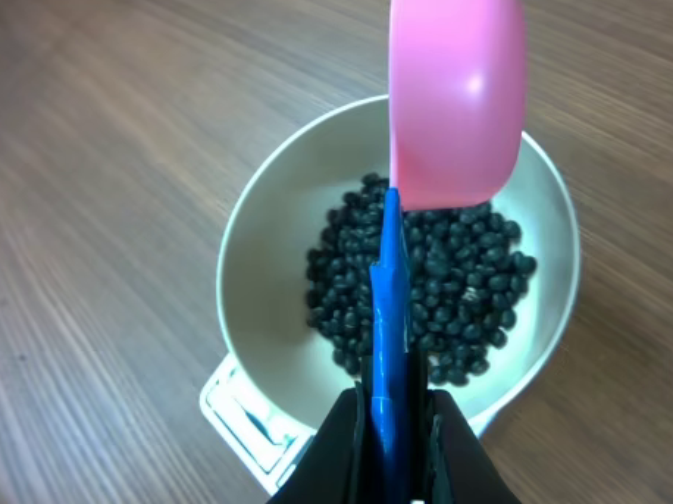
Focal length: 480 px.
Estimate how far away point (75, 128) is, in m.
0.465
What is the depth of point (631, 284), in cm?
28.0
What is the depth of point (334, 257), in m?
0.276
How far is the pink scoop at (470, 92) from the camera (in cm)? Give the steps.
Real size ≈ 3.5 cm
Opposite edges: (390, 92), (525, 92)
Size in pixels = 525 − 390 = 135 px
Depth = focal length × real size ÷ size in pixels = 480 × 3.5 ÷ 135 = 12.4 cm
